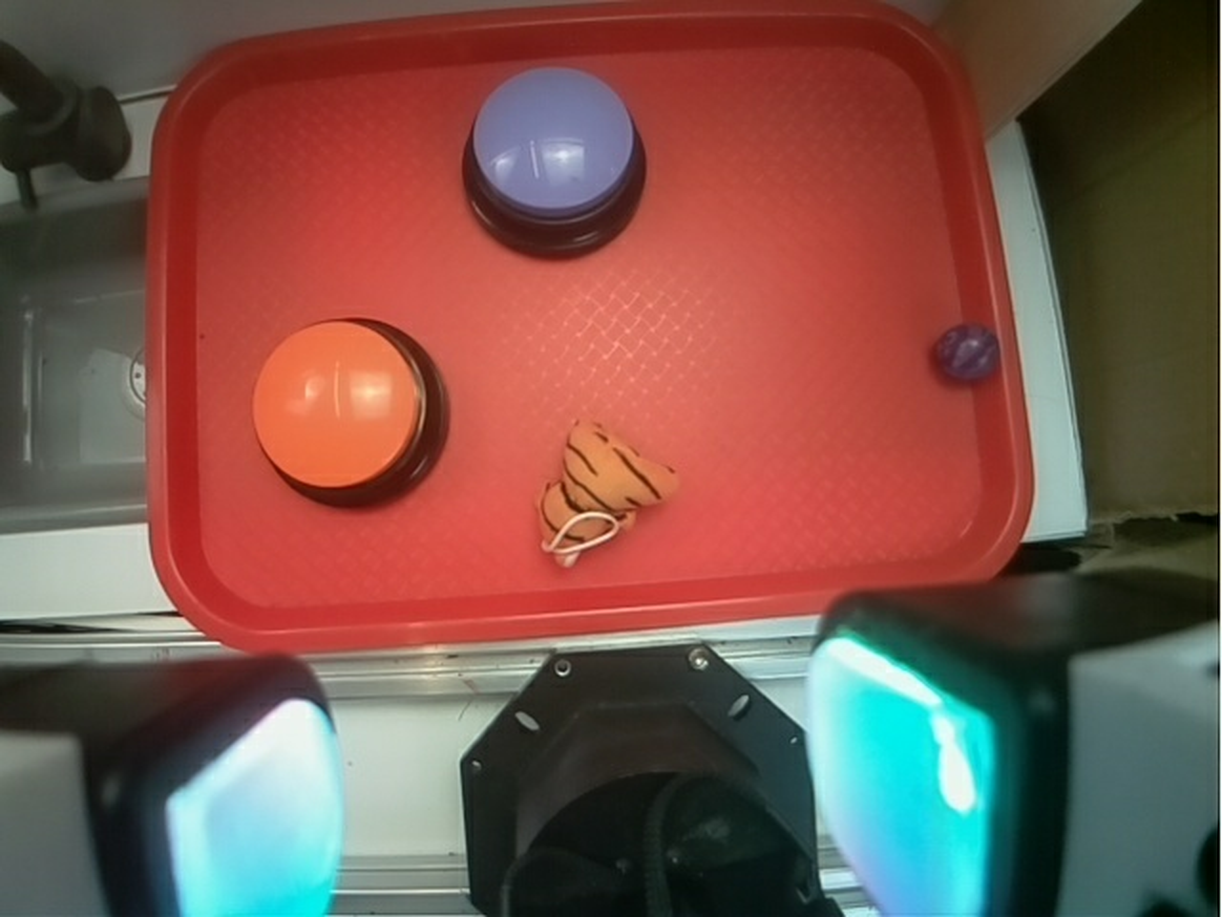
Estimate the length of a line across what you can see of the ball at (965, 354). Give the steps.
Actual span ≈ 3.3 cm
Edges: (932, 354), (999, 354)
Span in the image = 999 - 932 = 67 px
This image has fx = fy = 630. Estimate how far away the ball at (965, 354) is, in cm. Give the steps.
Depth = focal length · actual span / span in the image = 630 · 3.3 / 67 = 31.0 cm
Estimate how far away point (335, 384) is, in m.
0.285
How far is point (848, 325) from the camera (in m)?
0.338
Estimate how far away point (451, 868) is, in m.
0.316
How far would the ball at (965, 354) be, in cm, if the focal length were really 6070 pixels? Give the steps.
Depth = focal length · actual span / span in the image = 6070 · 3.3 / 67 = 299.0 cm
